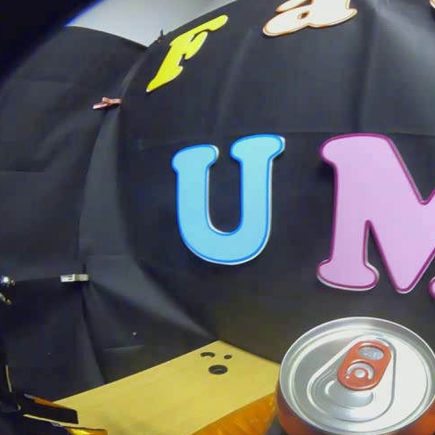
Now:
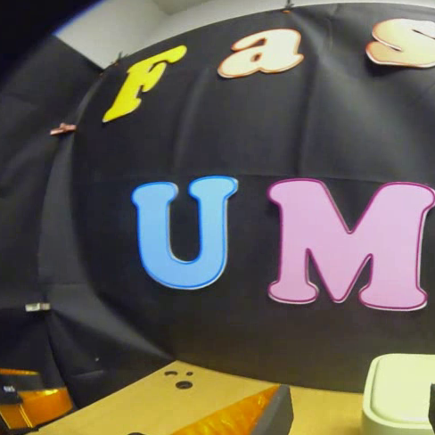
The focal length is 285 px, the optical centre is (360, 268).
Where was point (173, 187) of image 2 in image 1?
[214, 150]
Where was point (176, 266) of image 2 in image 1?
[215, 238]
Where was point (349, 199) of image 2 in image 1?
[424, 160]
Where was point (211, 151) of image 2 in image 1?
[256, 108]
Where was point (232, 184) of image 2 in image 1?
[278, 142]
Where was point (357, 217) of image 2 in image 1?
[434, 182]
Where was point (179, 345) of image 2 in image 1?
[221, 325]
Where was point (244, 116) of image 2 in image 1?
[294, 69]
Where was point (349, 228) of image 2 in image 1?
[423, 197]
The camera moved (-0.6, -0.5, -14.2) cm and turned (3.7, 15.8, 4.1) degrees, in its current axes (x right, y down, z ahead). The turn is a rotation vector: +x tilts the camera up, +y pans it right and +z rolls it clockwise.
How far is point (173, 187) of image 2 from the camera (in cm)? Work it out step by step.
In image 1: (214, 150)
Lens distortion: too large to triangulate
Depth by eye ≈ 56.8 cm
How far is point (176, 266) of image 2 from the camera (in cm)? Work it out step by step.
In image 1: (215, 238)
Lens distortion: too large to triangulate
Depth by eye ≈ 61.3 cm
